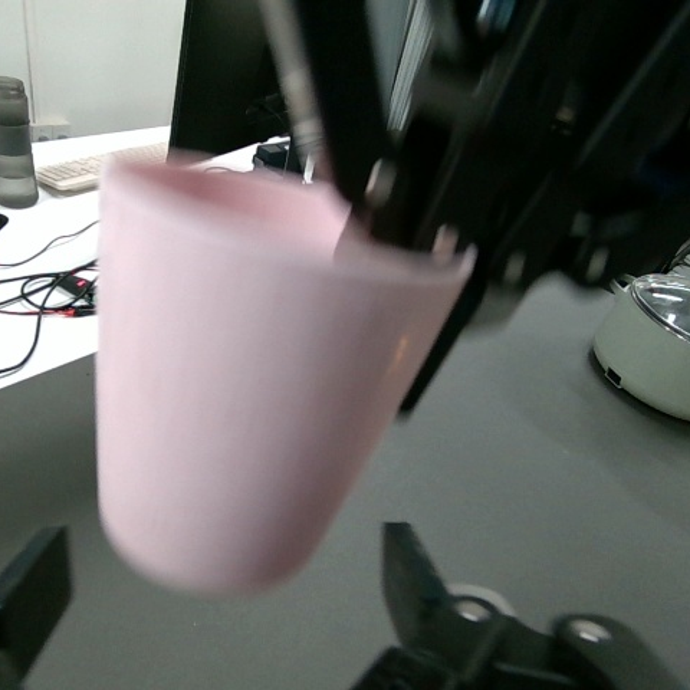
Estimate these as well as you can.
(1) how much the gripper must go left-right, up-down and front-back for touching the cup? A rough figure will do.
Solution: The move that takes the tool tip to the cup, in its own frame, is 1 centimeter to the right, 6 centimeters up and 2 centimeters back.
